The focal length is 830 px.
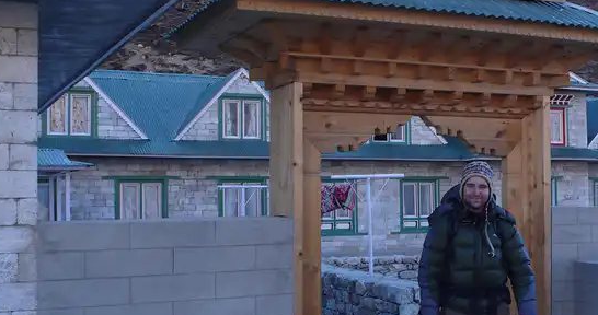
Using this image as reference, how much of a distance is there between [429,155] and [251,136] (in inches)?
196

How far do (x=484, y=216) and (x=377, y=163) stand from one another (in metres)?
17.3

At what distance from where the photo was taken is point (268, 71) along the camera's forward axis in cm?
666

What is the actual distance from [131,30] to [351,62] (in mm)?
1801

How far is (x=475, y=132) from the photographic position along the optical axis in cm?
707

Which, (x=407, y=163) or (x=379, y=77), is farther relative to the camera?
(x=407, y=163)

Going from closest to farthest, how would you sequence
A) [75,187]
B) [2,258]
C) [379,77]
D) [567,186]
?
1. [2,258]
2. [379,77]
3. [75,187]
4. [567,186]

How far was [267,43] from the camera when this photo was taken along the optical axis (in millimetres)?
6416

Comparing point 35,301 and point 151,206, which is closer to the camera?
point 35,301

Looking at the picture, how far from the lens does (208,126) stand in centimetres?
2217

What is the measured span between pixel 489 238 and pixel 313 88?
1.85 metres

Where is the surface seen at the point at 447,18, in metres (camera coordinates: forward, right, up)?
(6.09, 1.10, 1.04)

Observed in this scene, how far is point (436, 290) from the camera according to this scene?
564 centimetres

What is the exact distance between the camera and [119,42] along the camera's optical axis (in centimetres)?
733

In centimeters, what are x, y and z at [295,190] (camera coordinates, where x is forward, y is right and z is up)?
(625, -2, -25)

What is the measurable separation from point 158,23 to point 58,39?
41099 millimetres

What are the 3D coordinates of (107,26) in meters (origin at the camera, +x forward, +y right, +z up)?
(6.78, -1.50, 1.03)

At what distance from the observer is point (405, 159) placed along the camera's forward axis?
22.8 metres

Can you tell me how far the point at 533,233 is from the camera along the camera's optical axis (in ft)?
23.1

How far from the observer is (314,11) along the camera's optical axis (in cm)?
578

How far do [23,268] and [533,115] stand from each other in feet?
14.2

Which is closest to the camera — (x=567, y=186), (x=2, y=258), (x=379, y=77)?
(x=2, y=258)

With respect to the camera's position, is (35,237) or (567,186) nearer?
(35,237)
